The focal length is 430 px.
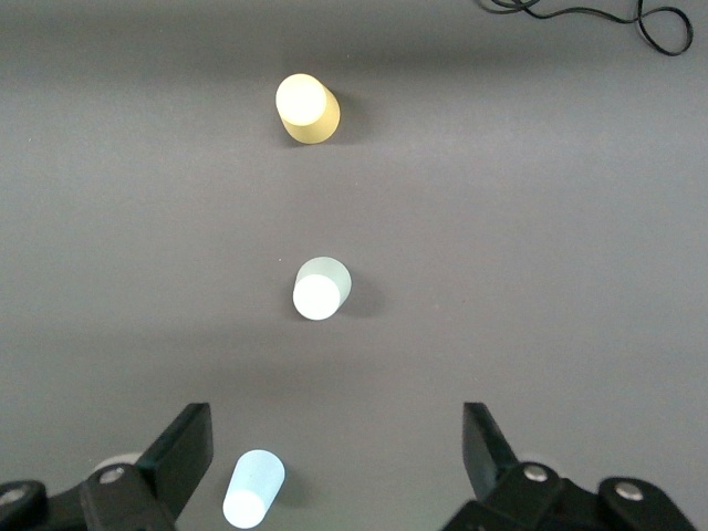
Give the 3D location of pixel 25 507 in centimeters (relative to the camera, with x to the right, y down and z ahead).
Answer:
(-7.3, 5.3, 9.3)

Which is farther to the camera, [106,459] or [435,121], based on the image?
[106,459]

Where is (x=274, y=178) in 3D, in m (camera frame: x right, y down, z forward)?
(-0.111, -0.120, 0.579)

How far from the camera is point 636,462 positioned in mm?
627

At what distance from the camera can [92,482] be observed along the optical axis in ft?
0.338

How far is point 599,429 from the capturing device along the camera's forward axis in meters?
0.621

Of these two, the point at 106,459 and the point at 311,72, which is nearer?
the point at 311,72

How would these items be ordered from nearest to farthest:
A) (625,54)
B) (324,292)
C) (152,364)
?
(324,292), (625,54), (152,364)

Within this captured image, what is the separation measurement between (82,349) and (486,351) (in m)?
0.590

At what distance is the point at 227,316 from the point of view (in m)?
0.612

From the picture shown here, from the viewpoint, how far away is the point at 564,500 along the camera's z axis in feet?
0.321

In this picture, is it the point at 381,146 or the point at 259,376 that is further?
the point at 259,376

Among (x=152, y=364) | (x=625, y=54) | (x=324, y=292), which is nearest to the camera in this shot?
(x=324, y=292)

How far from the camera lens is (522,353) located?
23.86 inches

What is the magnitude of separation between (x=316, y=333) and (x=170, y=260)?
0.756ft

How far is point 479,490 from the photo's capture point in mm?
126

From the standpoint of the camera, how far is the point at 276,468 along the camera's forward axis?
2.070ft

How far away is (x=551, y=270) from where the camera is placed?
58.6 centimetres

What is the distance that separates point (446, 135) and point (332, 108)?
0.155m

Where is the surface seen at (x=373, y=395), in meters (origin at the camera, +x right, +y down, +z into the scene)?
(0.024, 0.187, 0.624)

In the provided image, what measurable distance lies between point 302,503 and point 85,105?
0.654m

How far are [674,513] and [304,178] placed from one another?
21.07 inches

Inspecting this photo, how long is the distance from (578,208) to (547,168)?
6.9 centimetres
